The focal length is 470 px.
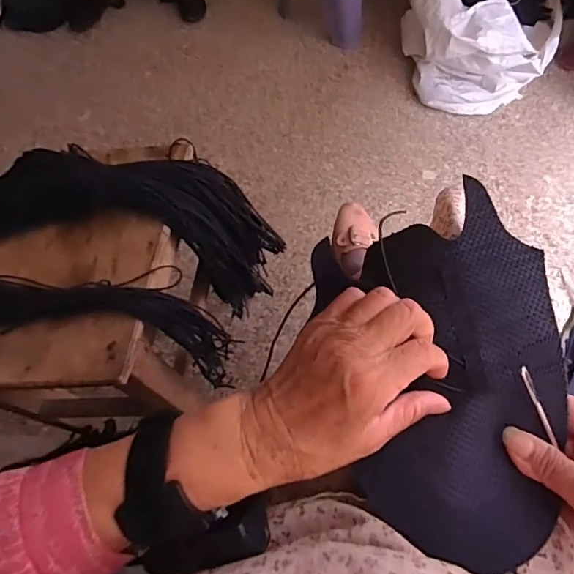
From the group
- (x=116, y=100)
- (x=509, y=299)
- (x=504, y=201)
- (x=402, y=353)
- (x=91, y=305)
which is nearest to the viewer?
(x=402, y=353)

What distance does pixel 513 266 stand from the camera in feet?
1.05

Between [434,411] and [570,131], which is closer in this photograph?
[434,411]

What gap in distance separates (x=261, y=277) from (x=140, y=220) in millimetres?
222

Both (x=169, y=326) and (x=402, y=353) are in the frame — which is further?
(x=169, y=326)

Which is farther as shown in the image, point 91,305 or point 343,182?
point 343,182

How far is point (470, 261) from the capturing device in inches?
12.65

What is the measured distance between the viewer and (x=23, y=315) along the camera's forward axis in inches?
22.92

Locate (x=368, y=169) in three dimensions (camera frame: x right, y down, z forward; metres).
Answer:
(0.204, -0.291, 1.089)

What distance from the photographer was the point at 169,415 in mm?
314

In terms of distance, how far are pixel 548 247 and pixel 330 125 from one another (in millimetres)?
632

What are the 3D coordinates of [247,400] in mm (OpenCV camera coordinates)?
(-19, 66, 306)

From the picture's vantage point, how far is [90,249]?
0.61 m

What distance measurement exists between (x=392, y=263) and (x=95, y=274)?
0.38 meters

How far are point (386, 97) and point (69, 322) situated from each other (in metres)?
0.98

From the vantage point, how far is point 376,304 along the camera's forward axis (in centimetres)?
28.4

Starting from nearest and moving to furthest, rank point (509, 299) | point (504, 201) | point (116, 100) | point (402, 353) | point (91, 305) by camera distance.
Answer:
point (402, 353) < point (509, 299) < point (91, 305) < point (504, 201) < point (116, 100)

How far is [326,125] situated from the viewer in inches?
47.22

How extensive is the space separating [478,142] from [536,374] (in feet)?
3.13

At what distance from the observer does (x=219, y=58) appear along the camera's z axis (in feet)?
4.59

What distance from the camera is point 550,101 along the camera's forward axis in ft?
3.59

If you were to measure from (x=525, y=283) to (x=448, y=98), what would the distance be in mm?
964

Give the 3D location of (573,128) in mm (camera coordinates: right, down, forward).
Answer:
(742, -411, 1042)
